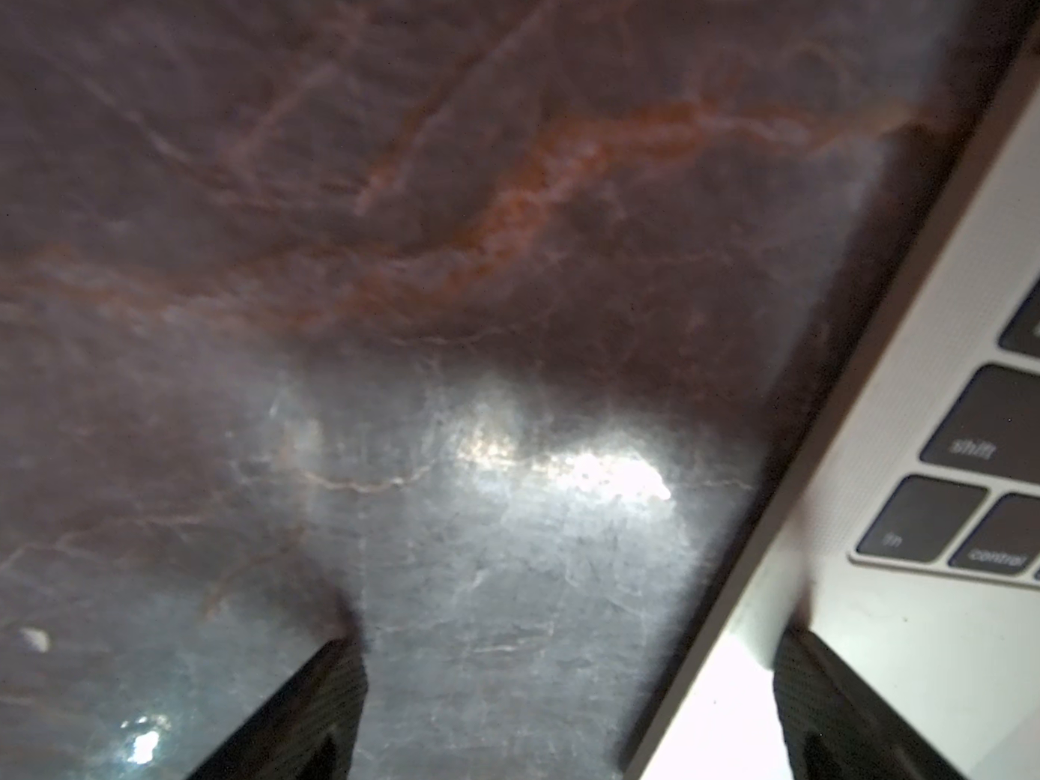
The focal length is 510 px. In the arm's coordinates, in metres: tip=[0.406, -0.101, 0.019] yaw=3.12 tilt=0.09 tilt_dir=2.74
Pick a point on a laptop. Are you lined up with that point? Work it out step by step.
Laptop: at (1026, 538)
Going straight down, the gripper lands at: (568, 628)
Error right in the picture: about 0.079 m
Error up in the picture: about 0.025 m
Picture right, in the arm's axes = (cos(yaw), sin(yaw)) = (cos(3.12), sin(3.12)) = (-1.000, 0.022)
Picture up, in the arm's axes = (-sin(yaw), cos(yaw)) = (-0.022, -1.000)
Move = error right * picture right + error up * picture up = 0.079 * (-1.000, 0.022) + 0.025 * (-0.022, -1.000) = (-0.080, -0.023) m
Target = tip + move = (0.406, -0.101) + (-0.080, -0.023) = (0.326, -0.124) m
Length of the move = sqrt((-0.080)^2 + (-0.023)^2) = 0.083 m
Lined up (within 0.02 m)? 0.083 >= 0.02, so no
